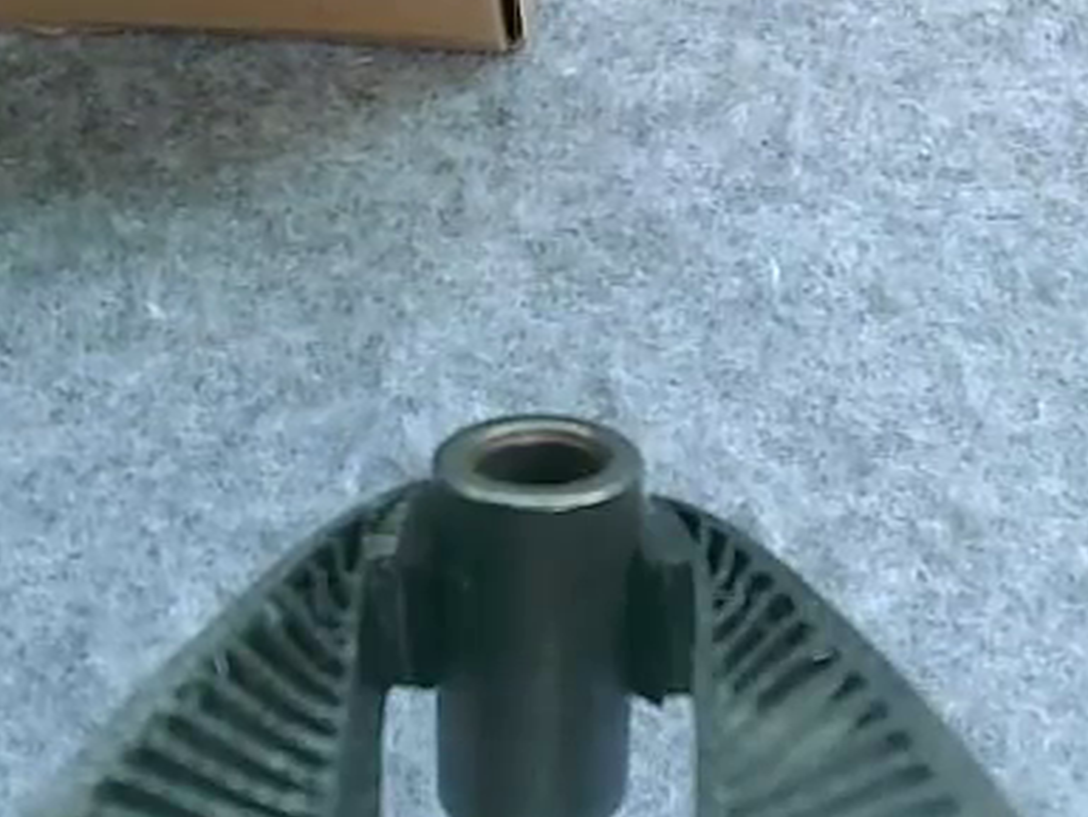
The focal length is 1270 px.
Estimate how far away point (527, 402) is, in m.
0.20
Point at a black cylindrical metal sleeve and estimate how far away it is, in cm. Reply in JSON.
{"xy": [532, 501], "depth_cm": 10.8}
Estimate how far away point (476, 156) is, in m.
0.21
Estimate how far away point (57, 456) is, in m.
0.20
